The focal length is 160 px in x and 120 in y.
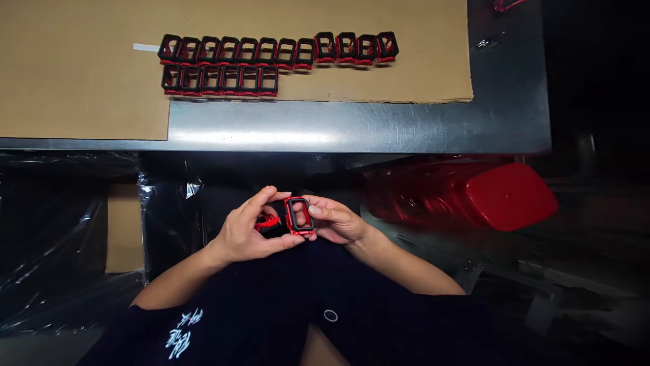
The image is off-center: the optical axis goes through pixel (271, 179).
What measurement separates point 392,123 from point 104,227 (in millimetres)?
1026

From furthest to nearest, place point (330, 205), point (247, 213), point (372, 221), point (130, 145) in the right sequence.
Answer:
point (372, 221) → point (130, 145) → point (330, 205) → point (247, 213)

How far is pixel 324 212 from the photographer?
200 mm

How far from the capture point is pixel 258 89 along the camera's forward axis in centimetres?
26.2

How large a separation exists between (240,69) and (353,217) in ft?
1.13

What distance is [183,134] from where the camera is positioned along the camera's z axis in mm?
277

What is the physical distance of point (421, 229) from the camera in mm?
1112

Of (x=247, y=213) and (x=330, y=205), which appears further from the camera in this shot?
(x=330, y=205)

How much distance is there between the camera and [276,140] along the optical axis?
28.0 centimetres

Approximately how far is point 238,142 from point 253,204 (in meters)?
0.16

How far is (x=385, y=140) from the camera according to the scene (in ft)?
0.94

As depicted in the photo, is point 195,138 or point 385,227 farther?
point 385,227

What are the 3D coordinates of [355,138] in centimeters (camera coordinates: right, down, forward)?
(14.9, -9.6, 28.5)

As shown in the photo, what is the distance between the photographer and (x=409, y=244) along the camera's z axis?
45.57 inches

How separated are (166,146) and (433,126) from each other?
0.48m

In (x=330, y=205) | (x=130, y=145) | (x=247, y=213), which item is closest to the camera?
(x=247, y=213)

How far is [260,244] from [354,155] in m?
0.98

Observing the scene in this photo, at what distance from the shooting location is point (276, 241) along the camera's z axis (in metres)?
0.19

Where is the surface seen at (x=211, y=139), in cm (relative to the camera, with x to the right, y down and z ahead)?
(-10.4, -9.1, 27.7)

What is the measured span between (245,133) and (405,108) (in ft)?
0.97

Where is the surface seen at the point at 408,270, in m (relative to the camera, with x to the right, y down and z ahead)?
(0.196, 0.173, 0.230)

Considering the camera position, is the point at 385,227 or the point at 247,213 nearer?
the point at 247,213

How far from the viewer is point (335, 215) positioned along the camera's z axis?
20.6 centimetres
